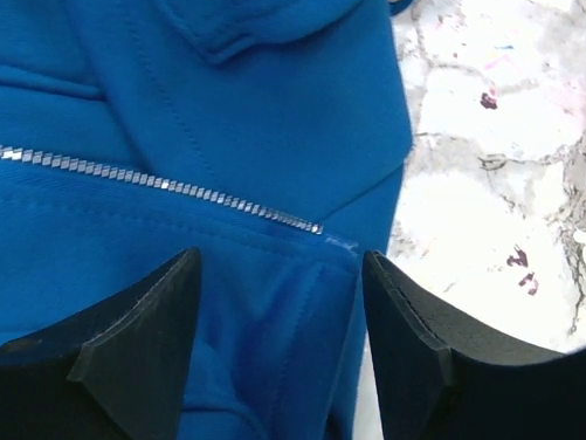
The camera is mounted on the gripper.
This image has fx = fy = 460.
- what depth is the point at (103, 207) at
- Somewhere near 0.143 meters.
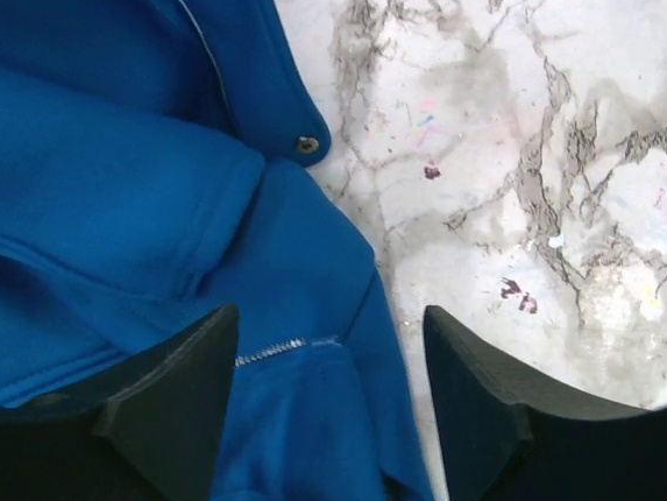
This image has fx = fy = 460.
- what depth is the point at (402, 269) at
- Somewhere near 0.242 meters.
